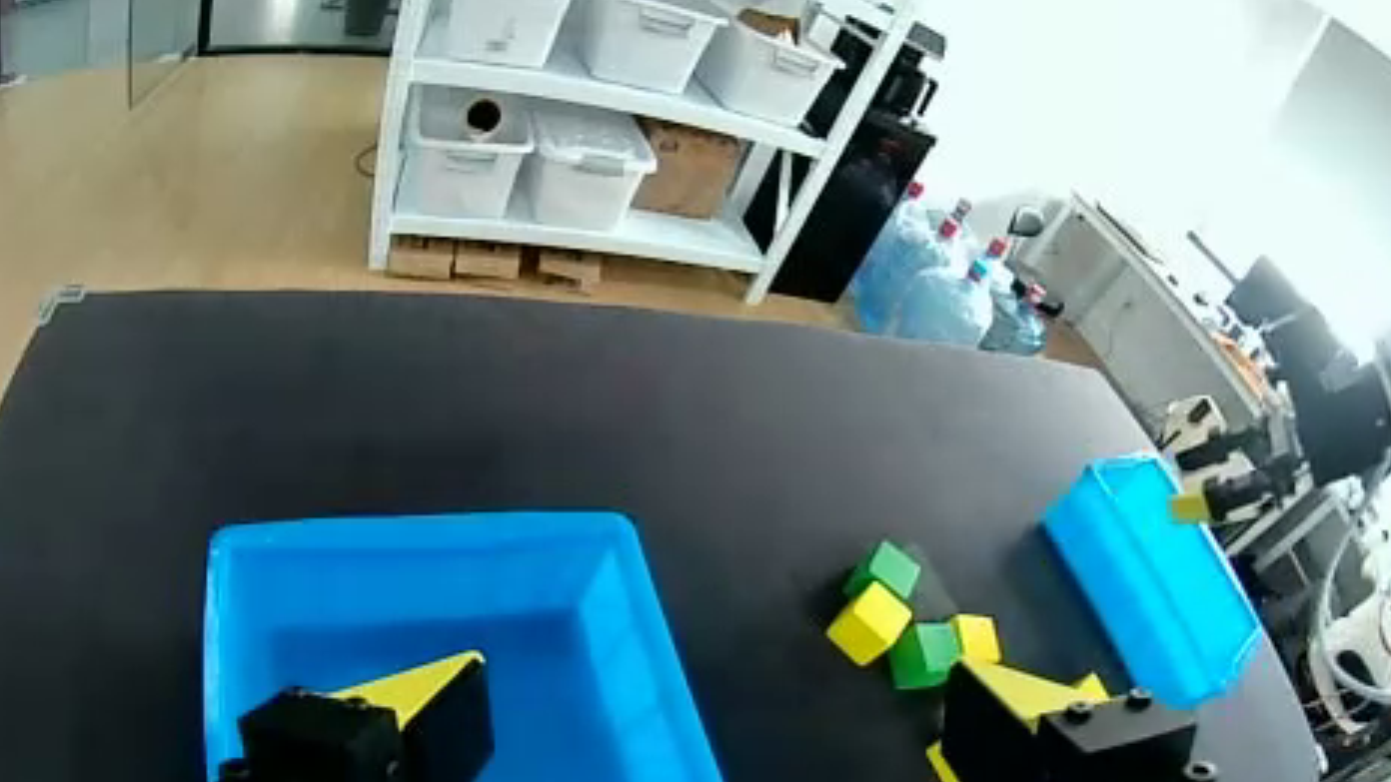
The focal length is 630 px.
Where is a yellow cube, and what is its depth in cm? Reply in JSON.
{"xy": [870, 624], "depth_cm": 32.0}
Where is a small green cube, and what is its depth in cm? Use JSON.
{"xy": [921, 654], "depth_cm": 32.0}
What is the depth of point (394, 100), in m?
1.103
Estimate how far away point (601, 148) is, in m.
1.400
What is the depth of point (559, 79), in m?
1.184
